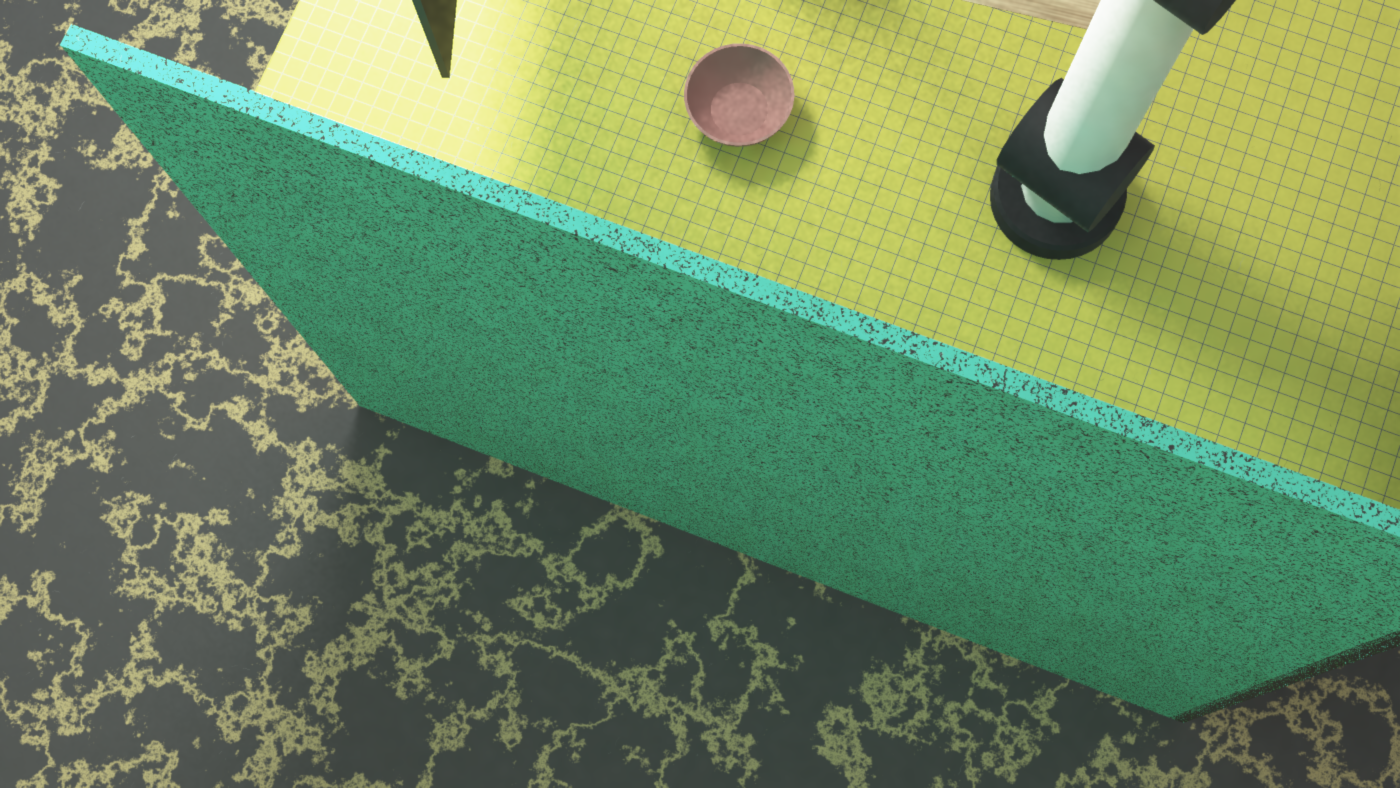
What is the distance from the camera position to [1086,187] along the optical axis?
1.66 m

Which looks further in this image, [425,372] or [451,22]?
[425,372]

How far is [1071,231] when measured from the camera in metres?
1.77

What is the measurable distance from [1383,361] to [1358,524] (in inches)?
17.59

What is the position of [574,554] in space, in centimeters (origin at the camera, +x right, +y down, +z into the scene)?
(-17.8, 22.7, 257.6)

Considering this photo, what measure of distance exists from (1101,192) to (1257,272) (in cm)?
23.8

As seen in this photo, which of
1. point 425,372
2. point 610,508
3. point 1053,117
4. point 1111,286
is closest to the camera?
point 1053,117

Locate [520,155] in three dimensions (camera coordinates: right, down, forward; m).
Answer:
(-0.182, -0.242, 1.846)

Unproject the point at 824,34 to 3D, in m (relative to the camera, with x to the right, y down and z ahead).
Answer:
(0.128, -0.370, 1.871)

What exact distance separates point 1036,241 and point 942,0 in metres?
0.29

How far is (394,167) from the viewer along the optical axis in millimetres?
1461

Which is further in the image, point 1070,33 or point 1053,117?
point 1070,33

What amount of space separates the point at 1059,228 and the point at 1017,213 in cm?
4.3

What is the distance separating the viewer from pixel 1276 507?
141.2 cm

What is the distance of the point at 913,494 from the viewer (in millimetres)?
1836

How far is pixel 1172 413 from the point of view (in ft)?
5.77

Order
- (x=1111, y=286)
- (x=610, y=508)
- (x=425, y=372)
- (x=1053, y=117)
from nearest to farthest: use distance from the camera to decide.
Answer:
(x=1053, y=117)
(x=1111, y=286)
(x=425, y=372)
(x=610, y=508)

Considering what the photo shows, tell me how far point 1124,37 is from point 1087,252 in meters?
0.38

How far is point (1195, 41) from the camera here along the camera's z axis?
6.096 feet

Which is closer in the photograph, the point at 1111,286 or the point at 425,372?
the point at 1111,286

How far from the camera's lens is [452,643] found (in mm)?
2549

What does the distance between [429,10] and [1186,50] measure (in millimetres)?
775

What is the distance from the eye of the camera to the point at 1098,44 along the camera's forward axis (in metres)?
1.49
